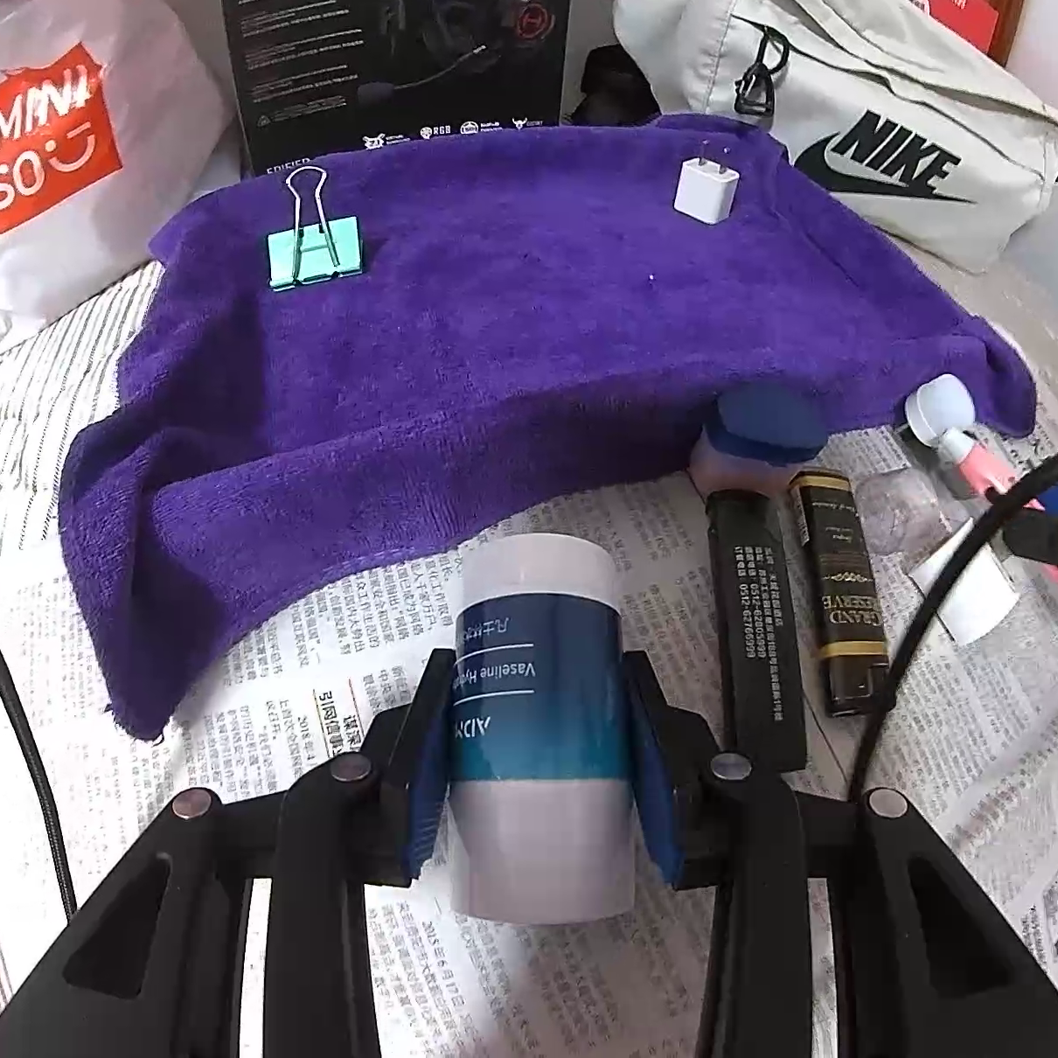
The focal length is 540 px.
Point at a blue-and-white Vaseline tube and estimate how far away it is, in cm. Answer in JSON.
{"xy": [539, 708], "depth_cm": 9.0}
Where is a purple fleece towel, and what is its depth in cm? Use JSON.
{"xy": [539, 333], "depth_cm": 18.5}
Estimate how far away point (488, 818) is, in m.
0.08
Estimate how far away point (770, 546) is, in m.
0.14
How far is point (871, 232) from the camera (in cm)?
20.8
